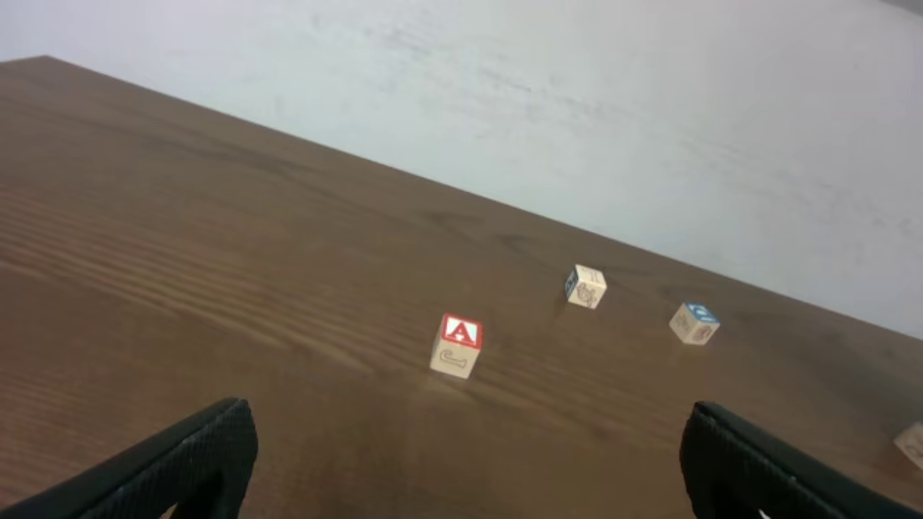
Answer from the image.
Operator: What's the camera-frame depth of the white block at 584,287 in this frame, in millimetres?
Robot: Roughly 458 mm.
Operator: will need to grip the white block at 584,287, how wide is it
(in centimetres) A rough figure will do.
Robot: Around 4 cm across.
